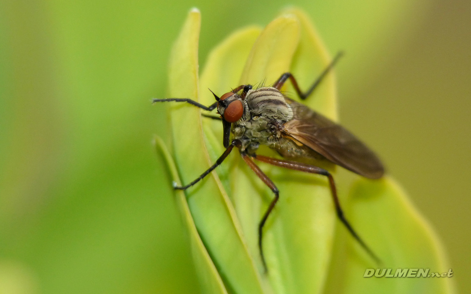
distance camera the dance fly
Use centimeters. Use a full sentence.
Answer:
The camera is separated from the dance fly by 3.4 centimetres.
